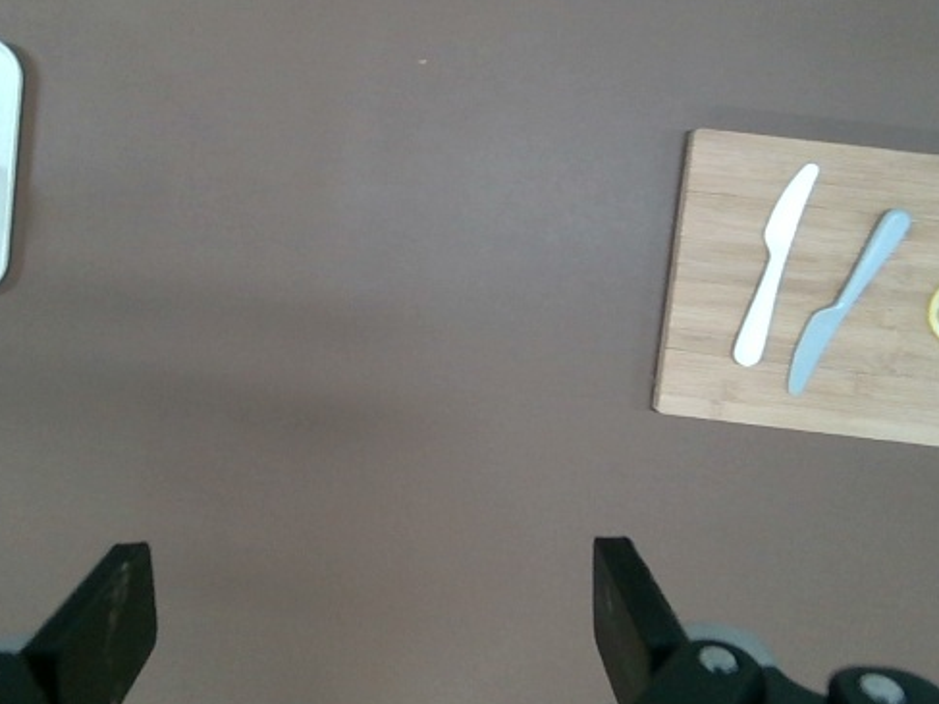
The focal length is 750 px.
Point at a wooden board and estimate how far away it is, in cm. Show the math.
Location: (887, 382)
Edges: (843, 433), (876, 149)
Span in the image = √((876 - 843)² + (433 - 149)²) = 286 px
Physical span ≈ 23.6 cm
Depth = focal length × physical span / span in the image = 750 × 23.6 / 286 = 61.9 cm
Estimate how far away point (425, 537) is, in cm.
64.8
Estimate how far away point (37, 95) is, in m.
0.64
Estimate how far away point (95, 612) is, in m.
0.12
